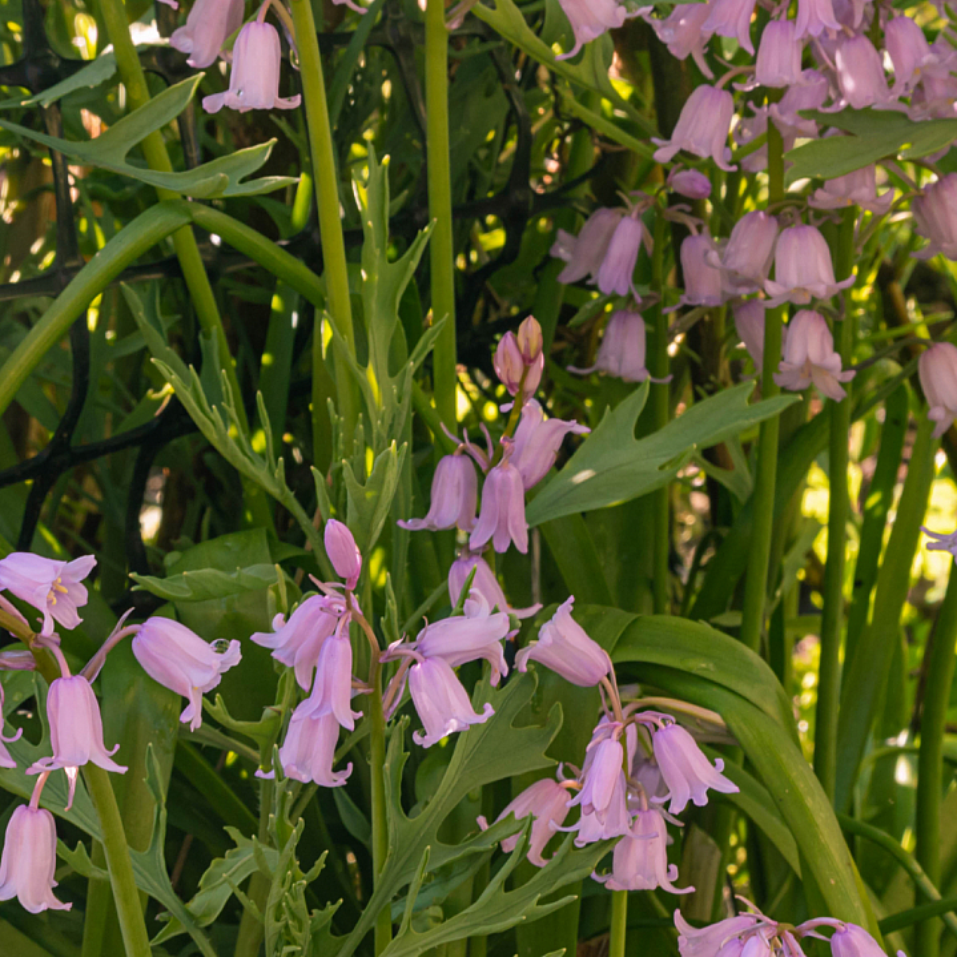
Query: Identify the one closer to the camera: the thick green stem at (836, 531) or the drooping flower bell at (184, 660).
Options: the drooping flower bell | the thick green stem
Result: the drooping flower bell
Query: Let me check the distance from the thick green stem at (836, 531) to the surface at (623, 469).
Options: 6.6 cm | 17.6 cm | 10.8 cm | 28.6 cm
Result: 10.8 cm
Query: Estimate the distance from the camera to the green leaf at (133, 136).
Options: 80.4 cm | 40.0 cm
Result: 40.0 cm
Query: the depth at the surface at (628, 579)?
Options: 107.6 cm | 226.0 cm | 51.3 cm | 474.5 cm
Result: 51.3 cm
Query: At what distance from the camera does the surface at (763, 712) appear?
Options: 27.9 cm | 13.1 cm | 19.1 cm | 40.8 cm
Result: 40.8 cm
Query: Say the depth of the surface at (163, 719).
Options: 40.3 cm | 20.9 cm
Result: 40.3 cm
Query: How far is the surface at (623, 469) from me, looking through this camera?
Options: 27.0 cm | 41.2 cm
Result: 41.2 cm
